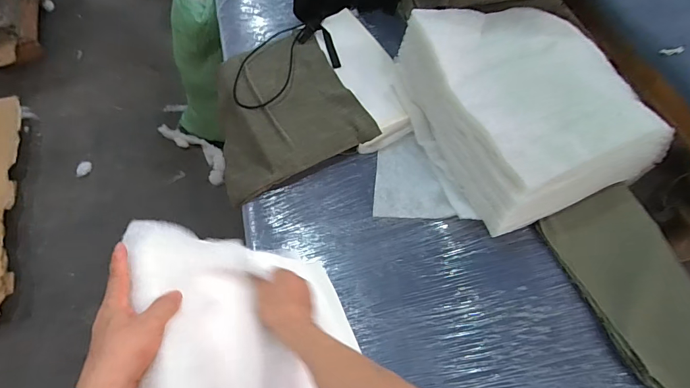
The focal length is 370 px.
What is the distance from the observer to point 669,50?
0.933 meters

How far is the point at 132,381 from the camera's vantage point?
37.8 cm

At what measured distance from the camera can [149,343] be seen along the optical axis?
0.393 meters

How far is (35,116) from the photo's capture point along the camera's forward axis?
194.8 cm

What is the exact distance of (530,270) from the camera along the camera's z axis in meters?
0.789

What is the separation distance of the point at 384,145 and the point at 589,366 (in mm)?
632

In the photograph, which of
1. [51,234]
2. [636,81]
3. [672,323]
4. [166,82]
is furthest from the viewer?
[166,82]

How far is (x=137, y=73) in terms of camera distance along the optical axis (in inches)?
80.85

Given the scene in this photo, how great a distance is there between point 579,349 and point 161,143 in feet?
5.830

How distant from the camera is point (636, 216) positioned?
76.2cm

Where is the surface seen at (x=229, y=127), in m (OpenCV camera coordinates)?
(-0.315, -0.181, 1.024)

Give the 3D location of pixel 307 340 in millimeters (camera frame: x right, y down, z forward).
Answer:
(-49, 189, 476)

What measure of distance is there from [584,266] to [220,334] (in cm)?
89.5

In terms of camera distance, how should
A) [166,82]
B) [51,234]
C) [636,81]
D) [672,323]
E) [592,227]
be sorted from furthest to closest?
[166,82], [51,234], [636,81], [592,227], [672,323]

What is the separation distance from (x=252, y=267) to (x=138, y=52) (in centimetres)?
207.9

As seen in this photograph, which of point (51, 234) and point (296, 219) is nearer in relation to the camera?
point (296, 219)

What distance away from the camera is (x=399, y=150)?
37.41 inches

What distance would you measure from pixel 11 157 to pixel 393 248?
1829 mm

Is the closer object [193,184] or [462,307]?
[462,307]

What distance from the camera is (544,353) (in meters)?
0.710

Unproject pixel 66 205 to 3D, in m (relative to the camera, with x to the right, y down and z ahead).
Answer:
(-1.269, 0.053, 1.706)

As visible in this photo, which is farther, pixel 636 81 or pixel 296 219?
pixel 636 81

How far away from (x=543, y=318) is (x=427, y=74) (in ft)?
1.909
